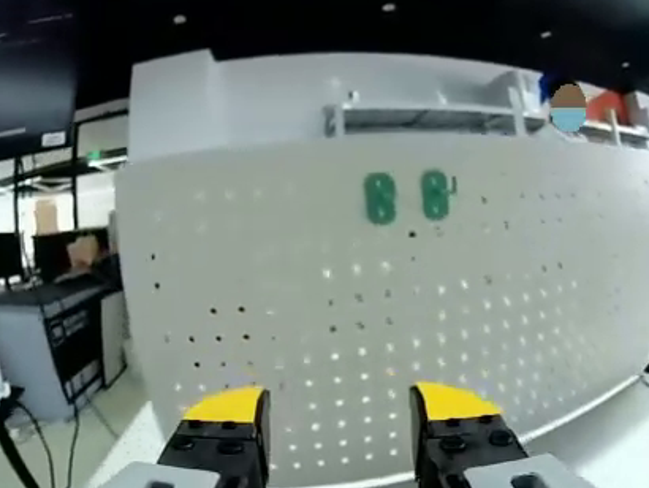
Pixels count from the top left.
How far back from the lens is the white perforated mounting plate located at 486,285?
0.30m.
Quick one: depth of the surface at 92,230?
2.67m.
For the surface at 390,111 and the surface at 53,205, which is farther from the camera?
The surface at 53,205.
